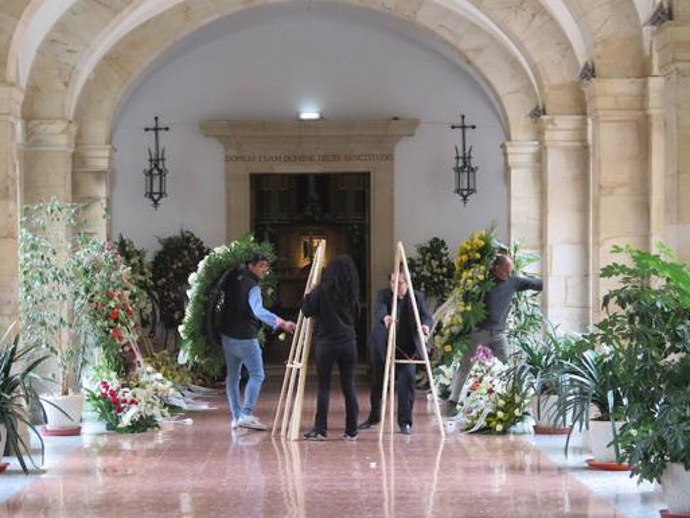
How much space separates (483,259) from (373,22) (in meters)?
7.61

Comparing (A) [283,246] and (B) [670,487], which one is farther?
(A) [283,246]

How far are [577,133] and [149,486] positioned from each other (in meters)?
7.82

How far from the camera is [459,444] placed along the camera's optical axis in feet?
38.0

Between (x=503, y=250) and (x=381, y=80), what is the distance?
24.2 ft

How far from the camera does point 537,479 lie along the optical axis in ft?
31.0

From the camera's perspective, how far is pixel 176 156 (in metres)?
20.9

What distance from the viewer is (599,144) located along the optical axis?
40.7ft

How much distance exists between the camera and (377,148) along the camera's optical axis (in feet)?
68.4

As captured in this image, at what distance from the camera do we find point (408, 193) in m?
21.0

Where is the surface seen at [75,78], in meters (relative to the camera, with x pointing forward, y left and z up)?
(15.92, 2.87, 1.92)

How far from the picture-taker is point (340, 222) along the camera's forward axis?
22047 millimetres

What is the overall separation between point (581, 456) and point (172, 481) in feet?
9.77

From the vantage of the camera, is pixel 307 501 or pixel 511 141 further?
pixel 511 141

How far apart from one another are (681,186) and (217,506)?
3386mm

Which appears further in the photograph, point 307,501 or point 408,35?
point 408,35

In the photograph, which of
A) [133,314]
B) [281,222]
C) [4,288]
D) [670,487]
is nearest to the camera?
[670,487]

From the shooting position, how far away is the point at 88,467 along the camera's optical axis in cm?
1021

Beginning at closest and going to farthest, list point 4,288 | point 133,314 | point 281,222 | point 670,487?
point 670,487 < point 4,288 < point 133,314 < point 281,222

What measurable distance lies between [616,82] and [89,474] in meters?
5.40

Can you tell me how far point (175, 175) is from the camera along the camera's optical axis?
68.6 feet

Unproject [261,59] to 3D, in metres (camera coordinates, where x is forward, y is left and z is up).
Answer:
(20.71, 1.15, 2.76)

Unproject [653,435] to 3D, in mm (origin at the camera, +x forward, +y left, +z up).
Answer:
(7728, -1589, -909)
